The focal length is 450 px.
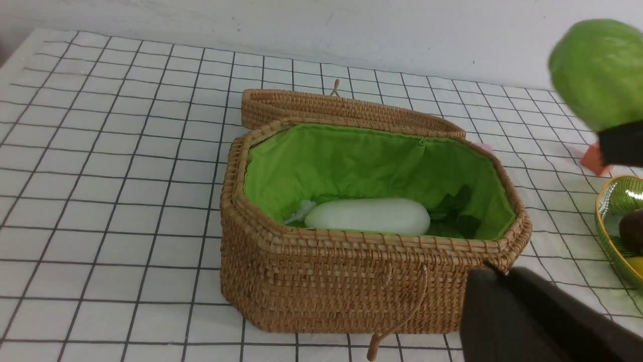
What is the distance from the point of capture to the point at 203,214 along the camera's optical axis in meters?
0.50

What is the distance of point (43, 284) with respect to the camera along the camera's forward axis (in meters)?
0.41

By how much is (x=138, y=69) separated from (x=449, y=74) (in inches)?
20.53

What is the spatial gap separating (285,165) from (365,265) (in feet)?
0.52

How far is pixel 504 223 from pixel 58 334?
0.39 meters

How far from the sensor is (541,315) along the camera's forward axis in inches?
3.67

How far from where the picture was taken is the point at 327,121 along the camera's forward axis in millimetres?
454

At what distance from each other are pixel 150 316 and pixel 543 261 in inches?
16.93

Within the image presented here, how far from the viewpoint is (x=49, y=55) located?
672mm

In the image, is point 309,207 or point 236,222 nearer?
point 236,222

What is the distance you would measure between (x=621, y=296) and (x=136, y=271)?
52.1 cm

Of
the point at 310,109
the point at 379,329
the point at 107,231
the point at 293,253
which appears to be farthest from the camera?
the point at 310,109

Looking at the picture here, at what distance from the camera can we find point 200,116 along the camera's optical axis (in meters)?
0.62

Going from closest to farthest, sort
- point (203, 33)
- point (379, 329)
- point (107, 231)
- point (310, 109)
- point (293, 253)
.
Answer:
point (293, 253), point (379, 329), point (107, 231), point (310, 109), point (203, 33)

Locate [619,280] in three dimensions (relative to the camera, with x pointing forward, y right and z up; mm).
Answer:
(529, 343, -110)

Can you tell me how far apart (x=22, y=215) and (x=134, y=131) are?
0.17 metres

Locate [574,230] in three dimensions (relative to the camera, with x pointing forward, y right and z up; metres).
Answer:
(0.580, 0.318, -0.055)

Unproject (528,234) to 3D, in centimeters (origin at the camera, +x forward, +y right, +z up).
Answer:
(39.0, 17.4, -4.1)

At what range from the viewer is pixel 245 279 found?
381mm

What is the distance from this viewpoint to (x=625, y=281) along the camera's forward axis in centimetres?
52.9

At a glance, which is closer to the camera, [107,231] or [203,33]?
[107,231]

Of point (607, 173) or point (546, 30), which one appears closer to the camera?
point (607, 173)

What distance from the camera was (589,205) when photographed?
0.62 m
